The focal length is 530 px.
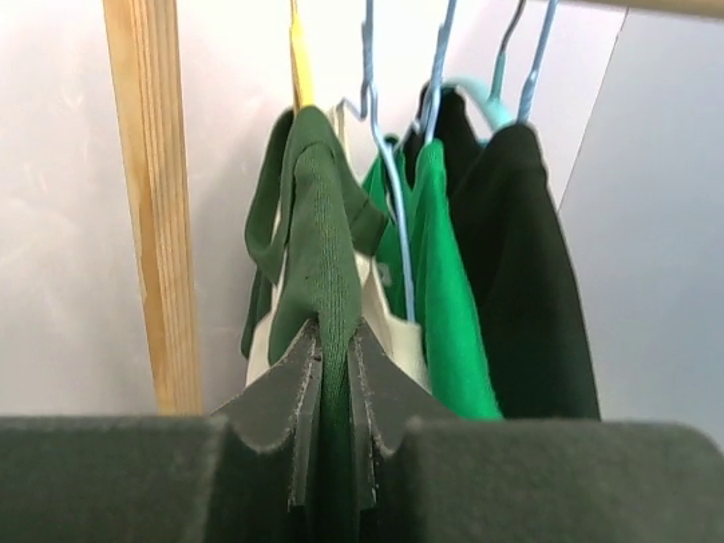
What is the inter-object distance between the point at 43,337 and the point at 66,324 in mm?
27

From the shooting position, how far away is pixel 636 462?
0.109 ft

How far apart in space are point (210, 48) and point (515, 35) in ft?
1.071

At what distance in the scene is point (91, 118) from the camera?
17.33 inches

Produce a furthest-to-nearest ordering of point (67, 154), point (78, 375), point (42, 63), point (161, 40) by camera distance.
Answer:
point (78, 375)
point (67, 154)
point (42, 63)
point (161, 40)

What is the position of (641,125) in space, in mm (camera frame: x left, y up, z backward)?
(-321, 169, -609)

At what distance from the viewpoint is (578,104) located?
2.158ft

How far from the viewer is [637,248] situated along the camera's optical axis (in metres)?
0.638

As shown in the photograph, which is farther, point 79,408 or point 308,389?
point 79,408

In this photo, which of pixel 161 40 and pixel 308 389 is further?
pixel 161 40

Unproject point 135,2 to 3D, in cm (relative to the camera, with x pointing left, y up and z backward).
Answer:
(11.3, 13.5, -25.4)

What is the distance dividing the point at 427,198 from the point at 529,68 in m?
0.425

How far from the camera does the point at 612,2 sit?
22.1 centimetres

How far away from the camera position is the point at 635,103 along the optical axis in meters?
0.612

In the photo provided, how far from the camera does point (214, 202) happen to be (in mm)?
525

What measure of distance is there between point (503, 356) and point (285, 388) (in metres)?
0.125

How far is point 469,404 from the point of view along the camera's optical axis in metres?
0.188
